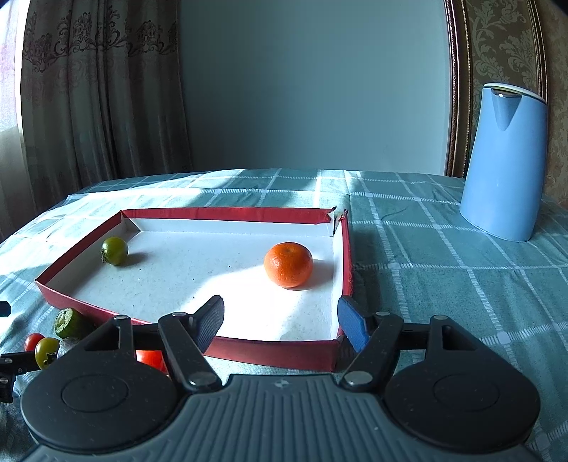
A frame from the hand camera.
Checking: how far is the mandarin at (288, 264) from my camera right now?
22.9 cm
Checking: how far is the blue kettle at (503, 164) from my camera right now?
27.1 cm
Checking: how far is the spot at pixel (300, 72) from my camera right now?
92.7 cm
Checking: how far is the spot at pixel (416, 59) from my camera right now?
71.3 cm
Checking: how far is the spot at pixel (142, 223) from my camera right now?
35.4 cm
